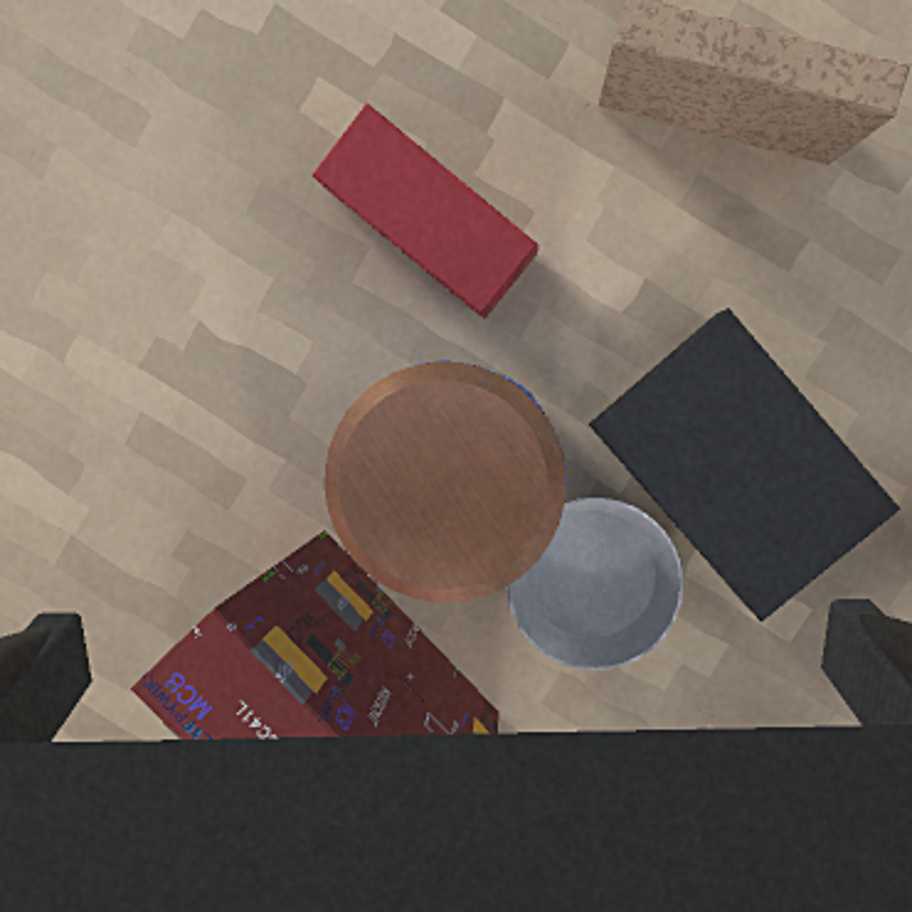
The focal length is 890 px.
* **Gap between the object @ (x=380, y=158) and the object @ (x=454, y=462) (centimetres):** 1.8
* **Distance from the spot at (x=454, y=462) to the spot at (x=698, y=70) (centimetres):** 14.8
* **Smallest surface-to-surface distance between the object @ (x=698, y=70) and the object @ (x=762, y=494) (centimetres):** 5.8
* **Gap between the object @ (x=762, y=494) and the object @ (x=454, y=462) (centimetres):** 1.4
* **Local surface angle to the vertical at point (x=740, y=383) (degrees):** 90
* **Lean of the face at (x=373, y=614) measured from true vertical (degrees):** 0
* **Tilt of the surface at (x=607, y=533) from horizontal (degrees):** 0
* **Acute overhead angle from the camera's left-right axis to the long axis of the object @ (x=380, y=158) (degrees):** 39
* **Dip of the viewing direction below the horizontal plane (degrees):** 84
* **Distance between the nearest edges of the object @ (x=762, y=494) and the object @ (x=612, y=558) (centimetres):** 0.5
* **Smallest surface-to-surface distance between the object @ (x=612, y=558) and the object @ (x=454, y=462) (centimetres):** 0.5
